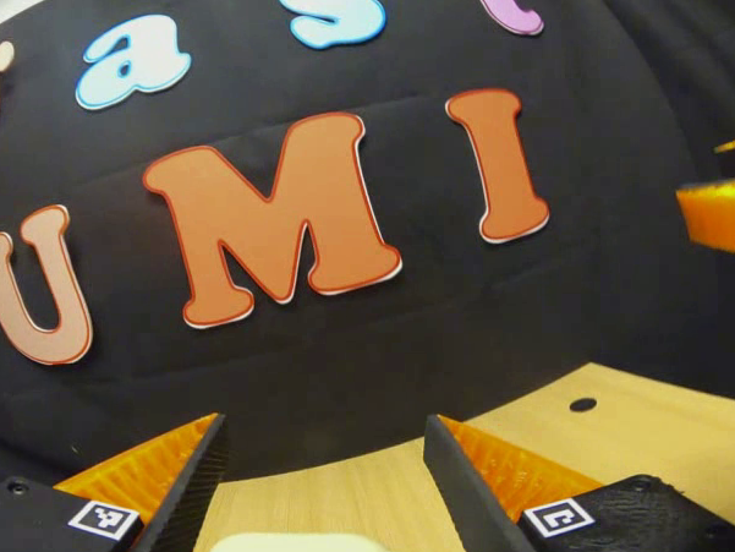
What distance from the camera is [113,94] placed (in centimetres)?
54.2

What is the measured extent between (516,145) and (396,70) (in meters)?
0.28

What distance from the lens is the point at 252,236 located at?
616mm

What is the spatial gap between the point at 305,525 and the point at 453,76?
3.275 feet

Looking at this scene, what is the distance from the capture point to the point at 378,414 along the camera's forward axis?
0.69 m

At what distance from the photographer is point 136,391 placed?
606 mm

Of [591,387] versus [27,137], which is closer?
[27,137]

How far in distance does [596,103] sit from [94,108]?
1093 millimetres

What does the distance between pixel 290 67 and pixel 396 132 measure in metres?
0.24

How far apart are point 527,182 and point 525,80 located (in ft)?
0.86

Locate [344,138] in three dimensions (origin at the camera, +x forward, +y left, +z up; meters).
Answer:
(0.627, 0.036, 0.267)

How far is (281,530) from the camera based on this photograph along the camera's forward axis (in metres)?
0.56

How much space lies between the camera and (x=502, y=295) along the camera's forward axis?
71.2cm

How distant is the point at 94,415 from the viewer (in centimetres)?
59.2

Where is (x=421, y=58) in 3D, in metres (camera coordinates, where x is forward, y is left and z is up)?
(0.638, -0.117, 0.475)

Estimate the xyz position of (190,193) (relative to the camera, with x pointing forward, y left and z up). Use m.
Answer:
(0.589, 0.297, 0.154)

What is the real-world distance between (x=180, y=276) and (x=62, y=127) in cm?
43.0

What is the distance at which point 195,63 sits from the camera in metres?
0.56

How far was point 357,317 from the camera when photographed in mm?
667
